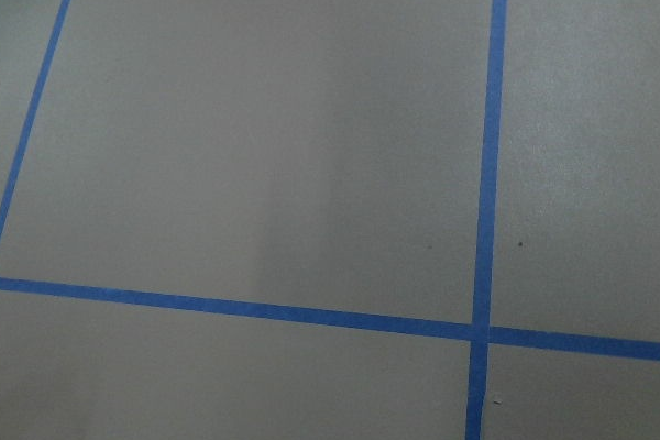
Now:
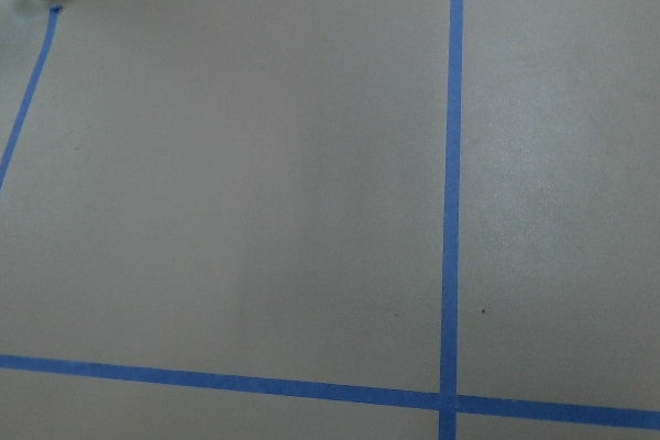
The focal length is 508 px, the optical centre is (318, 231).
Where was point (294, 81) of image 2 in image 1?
[328, 8]
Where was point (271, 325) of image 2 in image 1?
[302, 255]
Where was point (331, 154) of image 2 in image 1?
[366, 84]
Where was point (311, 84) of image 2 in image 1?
[346, 10]
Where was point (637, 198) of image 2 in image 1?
out of view
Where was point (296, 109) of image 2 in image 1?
[330, 37]
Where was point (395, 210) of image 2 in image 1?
[431, 141]
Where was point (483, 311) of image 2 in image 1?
[520, 244]
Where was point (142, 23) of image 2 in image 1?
out of view
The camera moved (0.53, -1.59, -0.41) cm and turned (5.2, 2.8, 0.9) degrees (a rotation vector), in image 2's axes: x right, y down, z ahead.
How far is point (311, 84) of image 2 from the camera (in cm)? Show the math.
Match in image 1: (346, 10)
Lens distortion: small
With the camera's turn undone = (346, 10) rotated by (-5.2, -2.8, -0.9) degrees = (318, 63)
Parallax in y = 63 - 84 = -21 px
Pixels from centre = 63 - 231 = -168 px
Depth = (focal length * move down - pixels from centre * move ahead) / parallax = (508 * (-1.59) - (-168) * (-0.41)) / (-21) = (-807.72 - 68.88) / (-21) = -876.6 / (-21) = 41.7 cm
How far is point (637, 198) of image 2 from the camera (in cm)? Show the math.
Match in image 1: out of view, so can't triangulate
Depth ~ 32.5 cm
